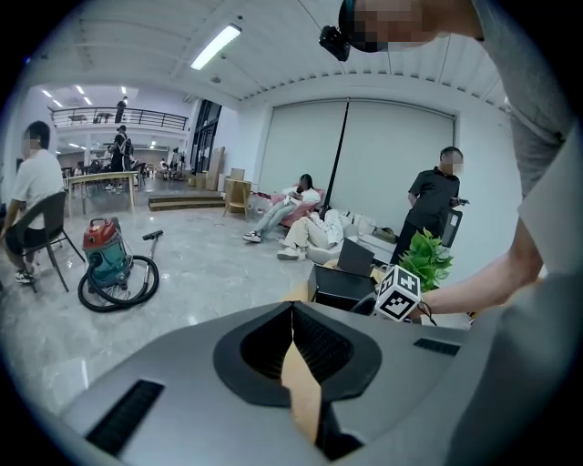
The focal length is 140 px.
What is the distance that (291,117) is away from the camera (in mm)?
2395

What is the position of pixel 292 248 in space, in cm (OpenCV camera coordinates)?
(2.2, 14.7, 159.8)

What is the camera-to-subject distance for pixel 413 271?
0.423 m

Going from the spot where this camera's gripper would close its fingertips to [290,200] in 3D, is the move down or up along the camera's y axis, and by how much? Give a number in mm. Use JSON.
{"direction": "up", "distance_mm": 592}

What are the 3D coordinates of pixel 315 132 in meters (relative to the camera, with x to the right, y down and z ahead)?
(0.458, -1.917, 2.195)

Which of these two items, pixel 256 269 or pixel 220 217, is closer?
pixel 256 269

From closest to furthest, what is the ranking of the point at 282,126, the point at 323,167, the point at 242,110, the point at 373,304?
the point at 373,304 → the point at 323,167 → the point at 282,126 → the point at 242,110

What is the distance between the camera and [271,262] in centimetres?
142.0

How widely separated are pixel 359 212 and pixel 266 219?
4.820ft

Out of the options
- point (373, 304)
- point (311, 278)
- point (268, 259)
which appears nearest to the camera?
point (373, 304)

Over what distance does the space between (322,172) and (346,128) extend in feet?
2.888

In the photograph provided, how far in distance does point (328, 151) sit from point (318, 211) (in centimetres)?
110.1

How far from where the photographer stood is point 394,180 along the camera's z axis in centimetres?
168.7

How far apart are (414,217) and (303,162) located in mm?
2123

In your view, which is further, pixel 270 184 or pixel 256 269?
pixel 270 184

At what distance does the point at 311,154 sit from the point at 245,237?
6.329ft

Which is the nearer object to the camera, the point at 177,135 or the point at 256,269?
the point at 256,269

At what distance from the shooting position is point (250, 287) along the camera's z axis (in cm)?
102.9

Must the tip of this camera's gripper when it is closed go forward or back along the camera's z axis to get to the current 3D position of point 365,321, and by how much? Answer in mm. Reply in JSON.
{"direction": "back", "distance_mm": 37}

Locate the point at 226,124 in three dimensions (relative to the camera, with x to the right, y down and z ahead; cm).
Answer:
(-194.7, -337.0, 328.1)

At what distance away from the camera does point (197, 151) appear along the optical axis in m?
4.711

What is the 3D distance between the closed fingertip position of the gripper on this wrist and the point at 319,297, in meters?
0.289

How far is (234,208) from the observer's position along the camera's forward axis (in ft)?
9.319

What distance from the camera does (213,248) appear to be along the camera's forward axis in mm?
1404

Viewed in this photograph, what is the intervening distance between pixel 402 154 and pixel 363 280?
2.221 m

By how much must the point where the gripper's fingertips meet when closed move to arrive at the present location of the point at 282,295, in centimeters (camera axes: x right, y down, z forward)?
(-7.1, 41.4, 91.4)

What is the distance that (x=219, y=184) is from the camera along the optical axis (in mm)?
3561
